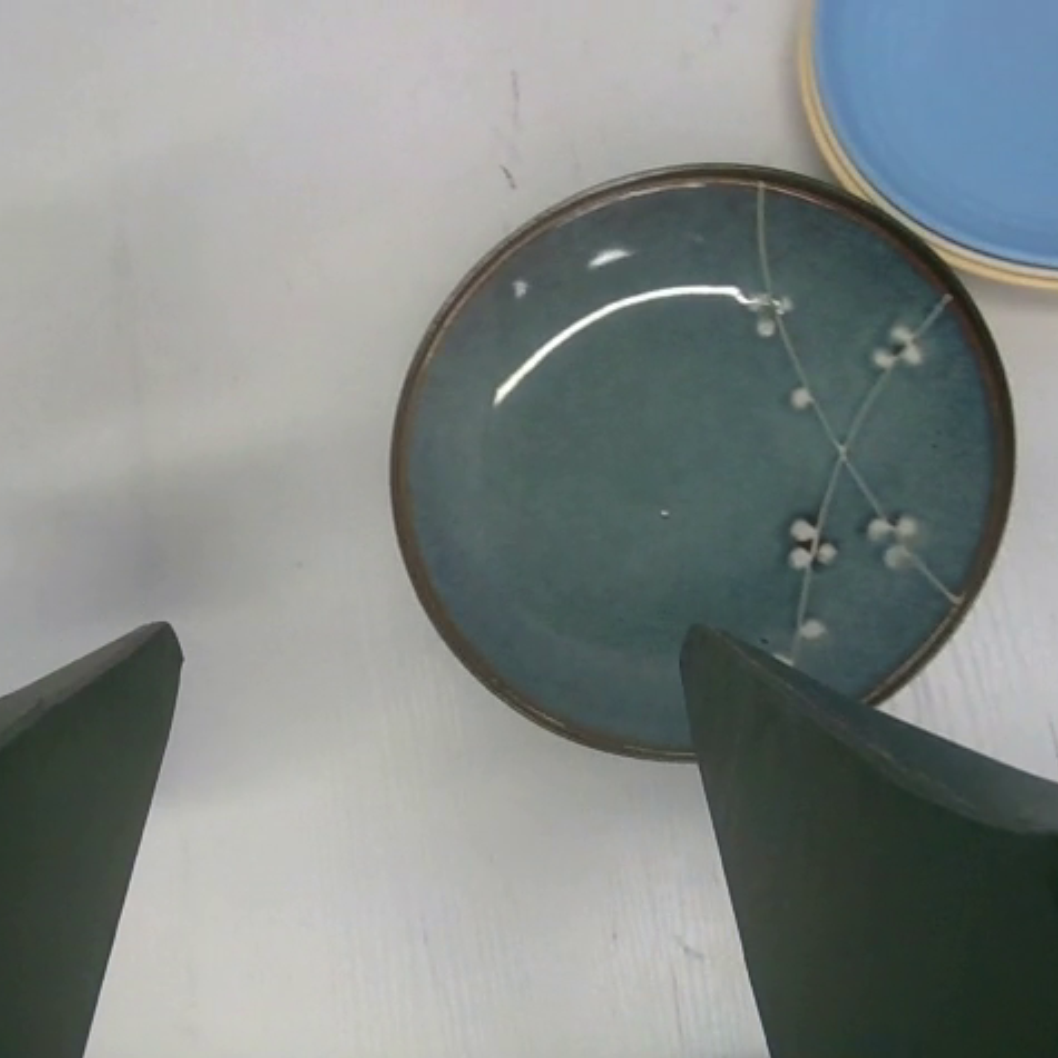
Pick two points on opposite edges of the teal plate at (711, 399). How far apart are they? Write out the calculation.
Physical size ≈ 21.8 cm
Opposite edges: (399, 542), (1000, 367)
Size in the image = √((1000 - 399)² + (542 - 367)²) = 626 px
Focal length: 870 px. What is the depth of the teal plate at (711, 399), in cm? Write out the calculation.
Distance from the camera = focal length · physical size / size in the image = 870 · 21.8 / 626 = 30.3 cm
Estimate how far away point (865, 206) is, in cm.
29.8
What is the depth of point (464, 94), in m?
0.403
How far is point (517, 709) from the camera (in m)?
0.332
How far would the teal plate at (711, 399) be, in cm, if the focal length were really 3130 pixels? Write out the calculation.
Distance from the camera = focal length · physical size / size in the image = 3130 · 21.8 / 626 = 109.0 cm
